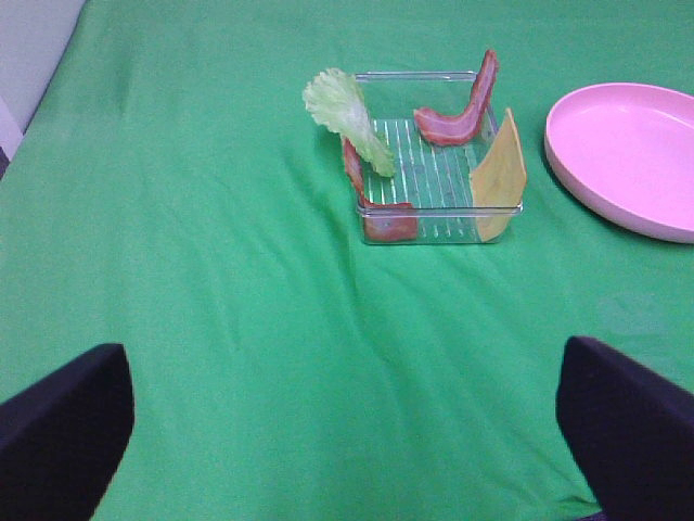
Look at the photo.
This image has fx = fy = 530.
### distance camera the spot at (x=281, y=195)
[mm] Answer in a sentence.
The distance from the camera to the spot at (x=281, y=195) is 494 mm.

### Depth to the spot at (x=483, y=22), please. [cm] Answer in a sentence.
The depth of the spot at (x=483, y=22) is 69.8 cm.

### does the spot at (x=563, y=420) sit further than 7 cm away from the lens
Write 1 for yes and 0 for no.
1

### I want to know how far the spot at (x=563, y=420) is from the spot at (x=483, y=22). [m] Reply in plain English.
Straight-line distance, the spot at (x=563, y=420) to the spot at (x=483, y=22): 0.672 m.

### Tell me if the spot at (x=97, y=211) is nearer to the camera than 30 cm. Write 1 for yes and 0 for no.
0

